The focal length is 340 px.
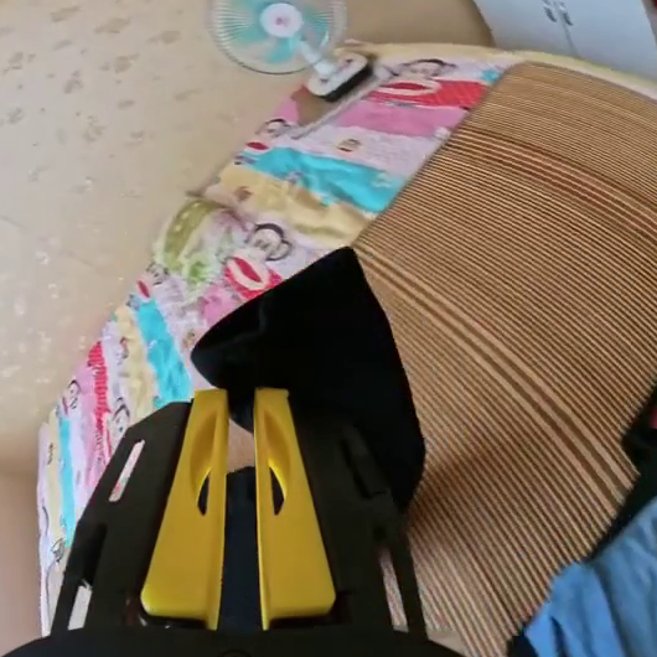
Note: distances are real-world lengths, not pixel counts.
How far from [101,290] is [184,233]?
1.874ft

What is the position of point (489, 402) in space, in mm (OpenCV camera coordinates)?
(249, 100, 506)

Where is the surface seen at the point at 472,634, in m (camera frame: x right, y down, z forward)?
(0.230, 0.383, 0.337)

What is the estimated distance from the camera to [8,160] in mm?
894

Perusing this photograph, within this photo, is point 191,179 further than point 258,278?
Yes

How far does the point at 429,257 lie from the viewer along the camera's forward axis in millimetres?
686

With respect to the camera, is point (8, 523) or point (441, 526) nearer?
point (441, 526)

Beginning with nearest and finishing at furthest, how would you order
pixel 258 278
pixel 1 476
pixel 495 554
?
pixel 495 554 → pixel 258 278 → pixel 1 476

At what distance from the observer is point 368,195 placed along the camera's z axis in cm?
86.8

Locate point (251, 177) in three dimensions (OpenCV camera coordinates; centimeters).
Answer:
(-26.1, -57.5, 124.2)

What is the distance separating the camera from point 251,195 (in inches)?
46.85

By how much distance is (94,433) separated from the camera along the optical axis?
110.7 cm

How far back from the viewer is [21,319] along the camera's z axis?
1.20 metres

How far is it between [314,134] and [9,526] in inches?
100.74

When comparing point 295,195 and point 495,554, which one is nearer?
point 495,554

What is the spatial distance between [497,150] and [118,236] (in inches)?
55.49

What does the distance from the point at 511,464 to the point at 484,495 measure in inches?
2.28

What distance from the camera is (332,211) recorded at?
36.07 inches

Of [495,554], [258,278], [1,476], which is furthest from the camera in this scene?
[1,476]

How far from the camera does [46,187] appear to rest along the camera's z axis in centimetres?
104.2

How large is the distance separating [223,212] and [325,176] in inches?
15.49

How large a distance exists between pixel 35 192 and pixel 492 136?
1548 millimetres

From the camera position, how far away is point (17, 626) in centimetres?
79.5
